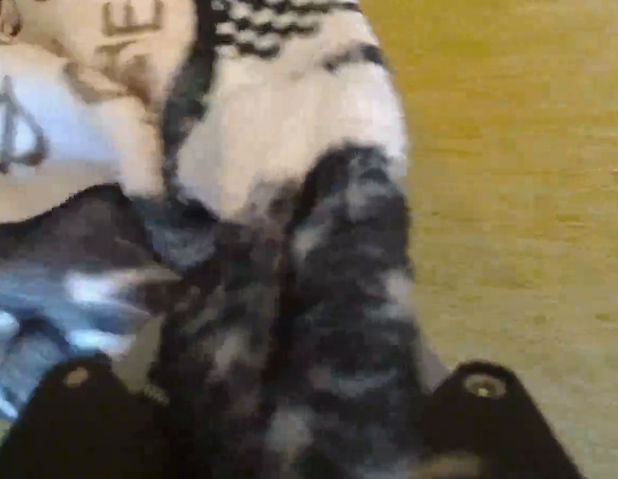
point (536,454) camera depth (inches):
3.0
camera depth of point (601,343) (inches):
5.8
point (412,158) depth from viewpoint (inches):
7.5
